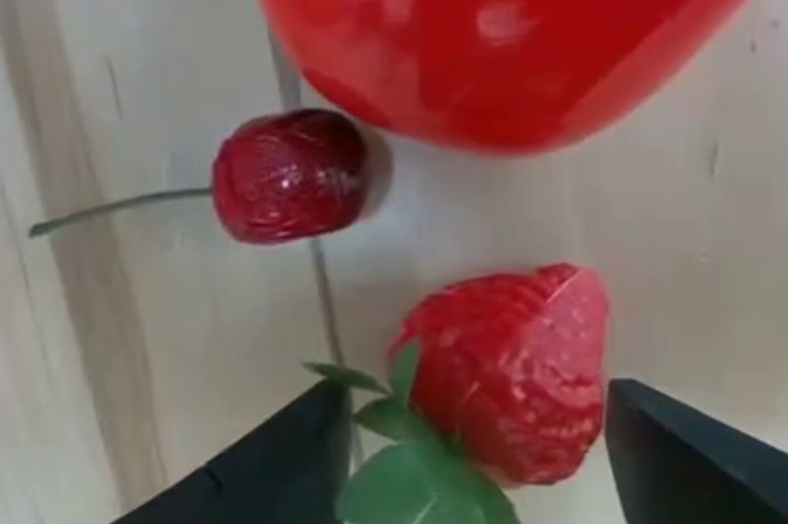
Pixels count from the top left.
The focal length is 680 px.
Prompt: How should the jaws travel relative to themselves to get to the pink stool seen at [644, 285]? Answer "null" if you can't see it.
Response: null

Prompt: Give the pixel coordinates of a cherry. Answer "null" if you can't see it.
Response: [289, 174]

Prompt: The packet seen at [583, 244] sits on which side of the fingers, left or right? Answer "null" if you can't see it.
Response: null

